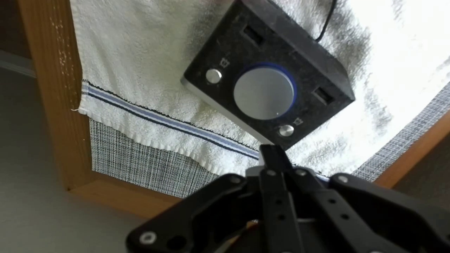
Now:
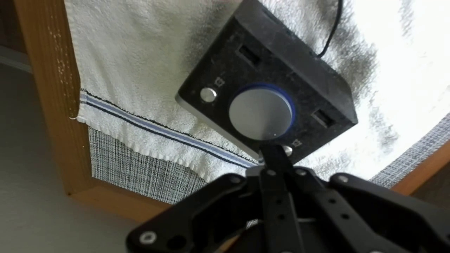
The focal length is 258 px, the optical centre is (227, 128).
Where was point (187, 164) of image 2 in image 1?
[188, 154]
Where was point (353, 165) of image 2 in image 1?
[349, 148]
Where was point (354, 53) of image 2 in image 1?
[350, 37]
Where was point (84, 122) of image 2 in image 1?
[85, 114]
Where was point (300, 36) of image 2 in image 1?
[298, 21]
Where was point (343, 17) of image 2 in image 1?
[339, 2]
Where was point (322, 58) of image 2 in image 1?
[319, 43]
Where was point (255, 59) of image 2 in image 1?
[258, 39]
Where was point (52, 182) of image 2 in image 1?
[47, 182]
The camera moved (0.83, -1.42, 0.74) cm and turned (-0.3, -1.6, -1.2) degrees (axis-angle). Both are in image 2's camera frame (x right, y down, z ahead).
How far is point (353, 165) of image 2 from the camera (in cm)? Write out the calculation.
Match in image 1: (349, 148)
Lens distortion: small
Without the rotation = (349, 148) rotated by (0.3, 1.6, 1.2) degrees = (357, 150)
Parallax in y = 150 - 165 = -15 px
Pixels from centre = 150 - 128 = 22 px
Depth = (focal length * move down - pixels from centre * move ahead) / parallax = (258 * (-1.42) - 22 * 0.74) / (-15) = (-366.36 - 16.28) / (-15) = -382.64 / (-15) = 25.5 cm
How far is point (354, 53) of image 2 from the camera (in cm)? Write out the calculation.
Match in image 1: (350, 37)
Lens distortion: small
Without the rotation = (350, 37) rotated by (0.3, 1.6, 1.2) degrees = (361, 37)
Parallax in y = 37 - 53 = -16 px
Pixels from centre = 37 - 128 = -91 px
Depth = (focal length * move down - pixels from centre * move ahead) / parallax = (258 * (-1.42) - (-91) * 0.74) / (-16) = (-366.36 - (-67.34)) / (-16) = -299.02 / (-16) = 18.7 cm
